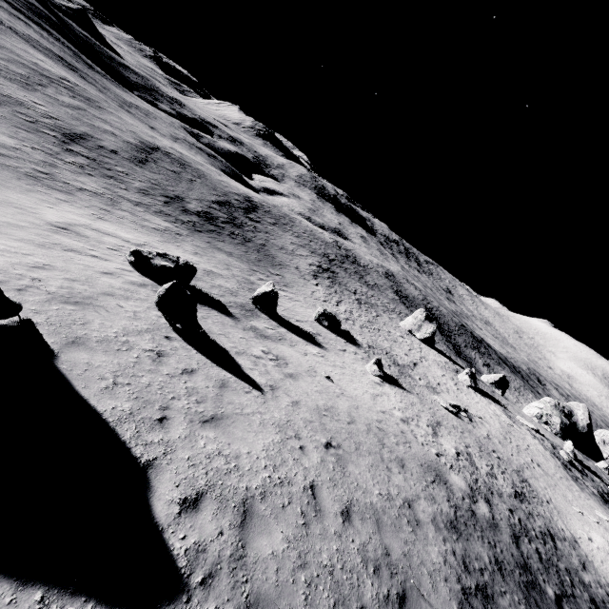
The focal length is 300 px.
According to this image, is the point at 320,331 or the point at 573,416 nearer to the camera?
the point at 320,331

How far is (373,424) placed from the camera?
45.5 ft

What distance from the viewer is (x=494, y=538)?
11.4m

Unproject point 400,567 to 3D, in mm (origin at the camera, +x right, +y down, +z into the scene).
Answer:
(2322, 6389, 7395)

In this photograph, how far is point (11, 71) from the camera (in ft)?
127

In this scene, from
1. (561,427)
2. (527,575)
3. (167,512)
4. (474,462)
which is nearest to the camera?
(167,512)

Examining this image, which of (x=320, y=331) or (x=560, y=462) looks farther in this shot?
(x=560, y=462)

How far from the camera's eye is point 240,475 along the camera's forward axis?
270 inches

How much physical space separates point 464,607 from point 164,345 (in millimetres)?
10844

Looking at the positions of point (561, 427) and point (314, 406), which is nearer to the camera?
point (314, 406)

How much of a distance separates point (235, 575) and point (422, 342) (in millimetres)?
51210

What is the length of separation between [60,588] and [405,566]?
287 inches

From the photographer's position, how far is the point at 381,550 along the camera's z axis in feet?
24.5

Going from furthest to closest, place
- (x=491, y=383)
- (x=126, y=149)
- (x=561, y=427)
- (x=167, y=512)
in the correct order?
(x=491, y=383), (x=561, y=427), (x=126, y=149), (x=167, y=512)

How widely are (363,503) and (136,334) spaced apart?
8400 mm

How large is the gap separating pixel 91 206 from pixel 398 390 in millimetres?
26290

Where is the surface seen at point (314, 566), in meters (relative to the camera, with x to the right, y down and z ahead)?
(0.20, 5.22, 6.06)

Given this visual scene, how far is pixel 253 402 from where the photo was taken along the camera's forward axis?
9.73 meters

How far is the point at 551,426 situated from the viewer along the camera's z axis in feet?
157

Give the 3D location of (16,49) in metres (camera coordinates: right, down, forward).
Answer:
(-45.49, -40.38, 48.12)

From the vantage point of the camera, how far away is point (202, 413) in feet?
26.2

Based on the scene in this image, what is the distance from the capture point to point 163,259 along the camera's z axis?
55.0 feet

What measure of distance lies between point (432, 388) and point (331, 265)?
1429 inches
